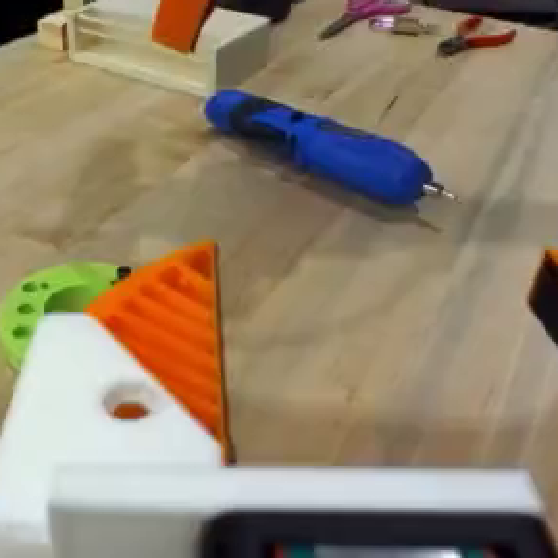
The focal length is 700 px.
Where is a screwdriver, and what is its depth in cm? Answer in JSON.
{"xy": [347, 154], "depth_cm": 52.2}
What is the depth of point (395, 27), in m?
0.868
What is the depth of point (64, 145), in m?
0.596
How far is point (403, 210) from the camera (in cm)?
52.6
